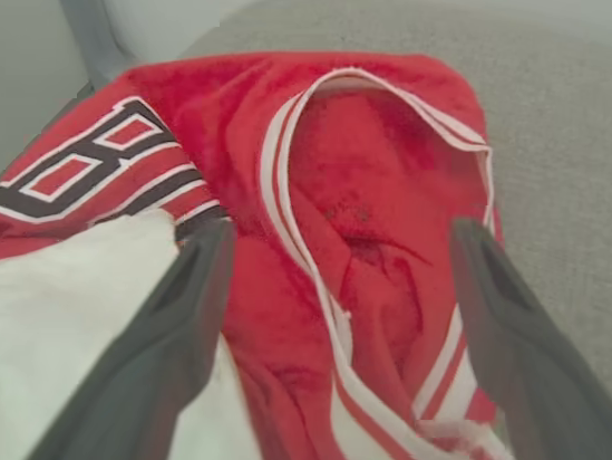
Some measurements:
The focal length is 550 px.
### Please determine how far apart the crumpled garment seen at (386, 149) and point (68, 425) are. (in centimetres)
15.0

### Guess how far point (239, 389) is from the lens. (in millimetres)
148

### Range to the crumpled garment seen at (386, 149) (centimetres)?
19.6

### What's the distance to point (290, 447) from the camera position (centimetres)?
14.1

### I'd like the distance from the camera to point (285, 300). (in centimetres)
16.9

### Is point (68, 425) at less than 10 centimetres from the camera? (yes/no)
Yes.

